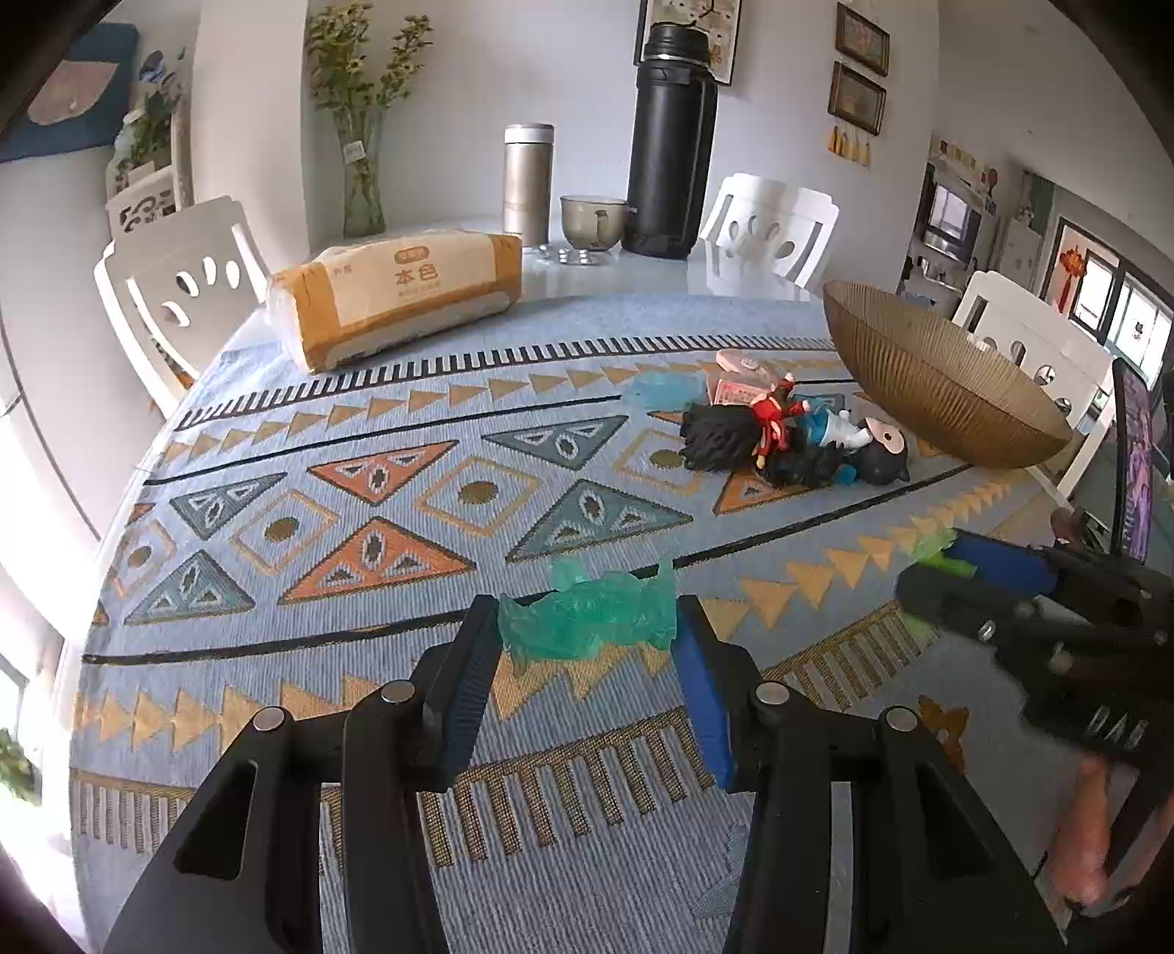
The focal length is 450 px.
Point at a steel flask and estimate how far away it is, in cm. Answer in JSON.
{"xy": [529, 184], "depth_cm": 51.3}
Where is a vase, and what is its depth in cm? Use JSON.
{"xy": [360, 169], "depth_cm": 64.8}
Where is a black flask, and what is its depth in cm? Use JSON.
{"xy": [672, 140], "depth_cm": 47.6}
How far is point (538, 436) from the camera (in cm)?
24.3
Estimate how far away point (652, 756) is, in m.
0.123
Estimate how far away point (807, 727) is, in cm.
6.4
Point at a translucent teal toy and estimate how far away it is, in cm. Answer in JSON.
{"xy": [580, 632], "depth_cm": 10.7}
